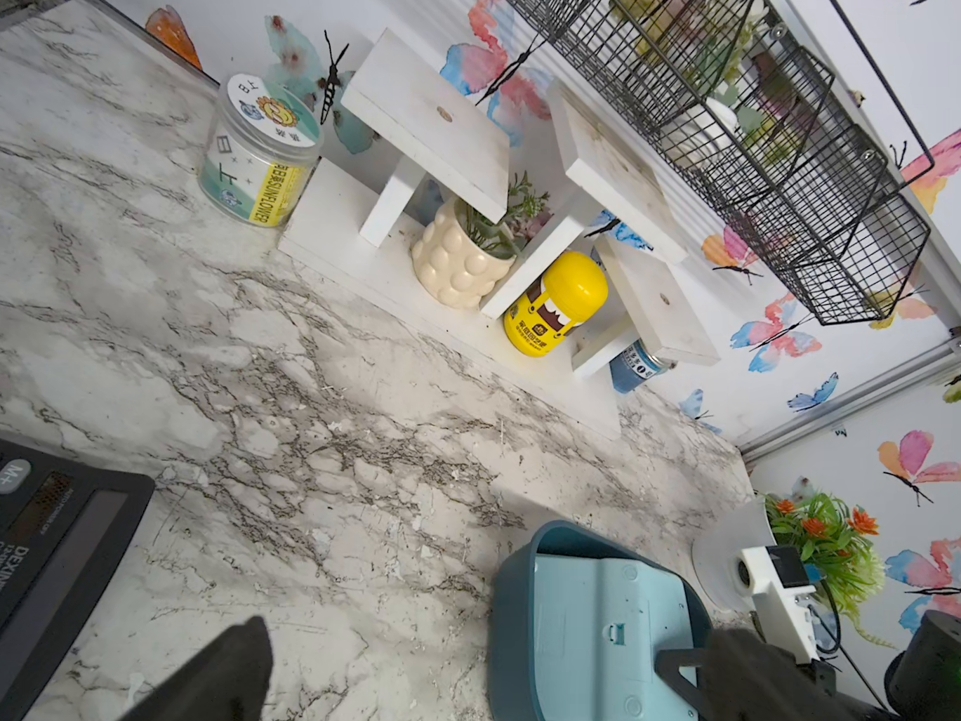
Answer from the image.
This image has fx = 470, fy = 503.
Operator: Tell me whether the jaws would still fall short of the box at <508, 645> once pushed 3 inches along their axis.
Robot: yes
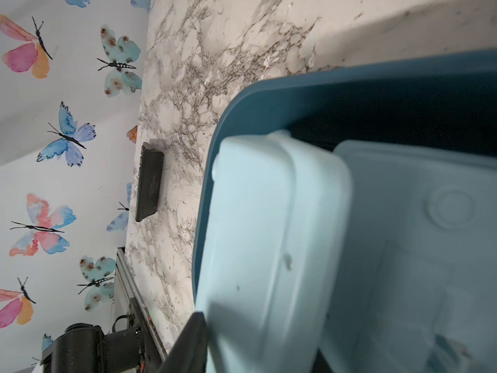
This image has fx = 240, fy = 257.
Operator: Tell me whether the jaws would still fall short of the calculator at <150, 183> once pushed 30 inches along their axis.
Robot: no
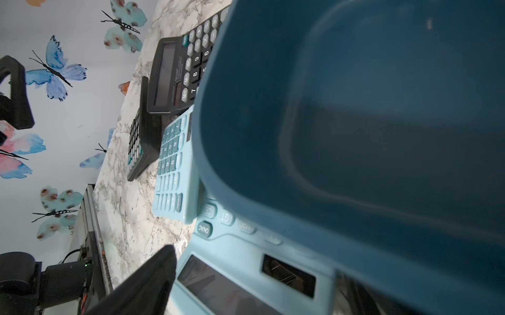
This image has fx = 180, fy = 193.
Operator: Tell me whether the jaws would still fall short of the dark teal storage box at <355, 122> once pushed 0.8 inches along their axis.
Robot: yes
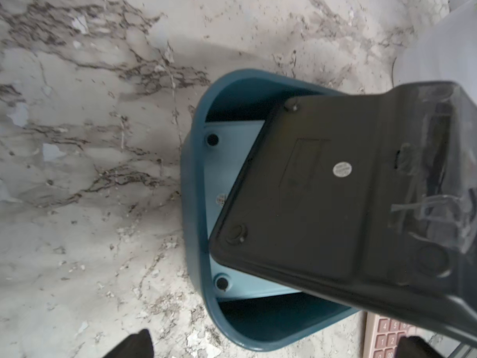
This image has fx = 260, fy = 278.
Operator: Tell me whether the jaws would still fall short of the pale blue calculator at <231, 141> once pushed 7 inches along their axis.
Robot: no
